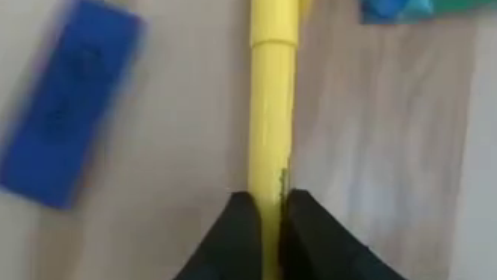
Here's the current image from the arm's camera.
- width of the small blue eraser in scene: 2 cm
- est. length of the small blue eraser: 5 cm
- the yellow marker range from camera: 11 cm
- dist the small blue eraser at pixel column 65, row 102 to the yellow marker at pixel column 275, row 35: 5 cm
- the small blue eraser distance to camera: 11 cm
